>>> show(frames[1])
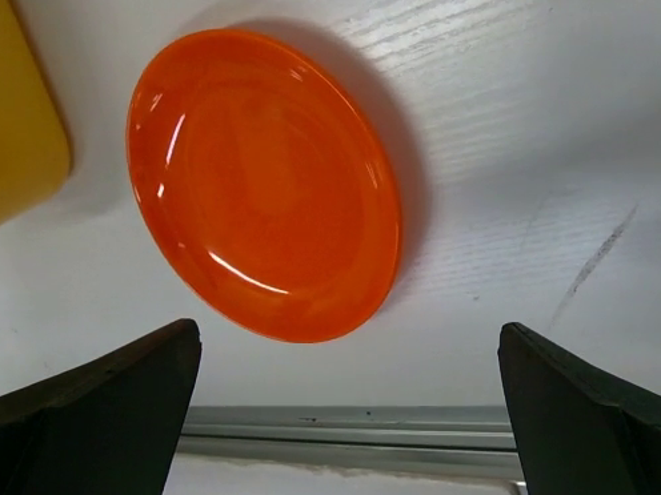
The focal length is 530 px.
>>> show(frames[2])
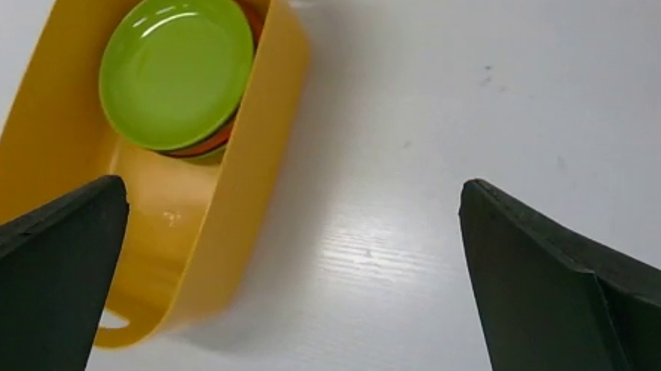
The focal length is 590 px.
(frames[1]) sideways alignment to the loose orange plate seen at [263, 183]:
Left 1.7in
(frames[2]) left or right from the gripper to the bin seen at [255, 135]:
Left
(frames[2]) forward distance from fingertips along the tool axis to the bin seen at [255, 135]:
7.4in
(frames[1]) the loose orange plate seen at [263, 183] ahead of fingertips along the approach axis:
4.1in
